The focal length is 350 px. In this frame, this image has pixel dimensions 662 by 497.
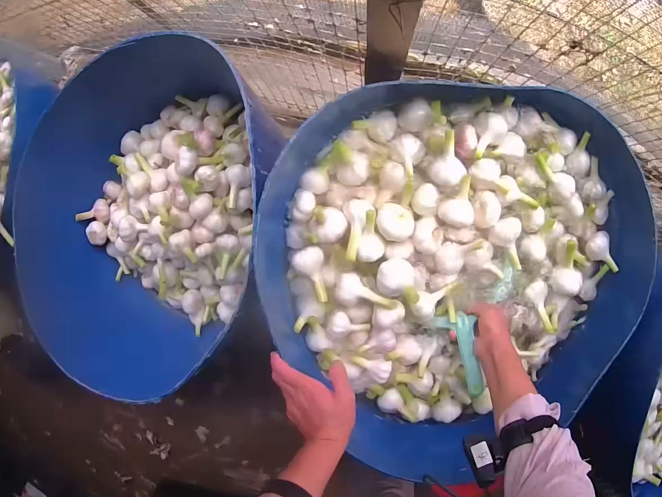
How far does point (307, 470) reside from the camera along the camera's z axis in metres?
0.319

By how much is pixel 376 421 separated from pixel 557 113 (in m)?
0.585

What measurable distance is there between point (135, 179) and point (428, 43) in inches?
23.83

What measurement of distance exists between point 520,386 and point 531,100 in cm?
40.5

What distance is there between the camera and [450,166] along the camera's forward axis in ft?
1.473

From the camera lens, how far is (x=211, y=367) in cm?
95.1

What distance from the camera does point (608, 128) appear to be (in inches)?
14.52

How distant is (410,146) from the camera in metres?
0.461

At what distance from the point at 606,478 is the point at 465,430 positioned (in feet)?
1.240

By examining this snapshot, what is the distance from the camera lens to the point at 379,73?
1.421ft

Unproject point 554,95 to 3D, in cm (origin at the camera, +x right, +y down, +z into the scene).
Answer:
(31.3, -22.7, 38.3)

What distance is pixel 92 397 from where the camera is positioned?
3.351 ft

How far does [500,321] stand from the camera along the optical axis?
0.443 metres

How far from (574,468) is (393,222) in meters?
0.380

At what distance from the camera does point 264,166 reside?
43.2 cm

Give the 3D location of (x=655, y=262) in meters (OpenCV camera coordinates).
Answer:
(0.485, 0.014, 0.345)

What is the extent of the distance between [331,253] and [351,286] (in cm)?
5.6

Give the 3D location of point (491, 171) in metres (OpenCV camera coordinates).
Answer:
(0.231, -0.116, 0.456)
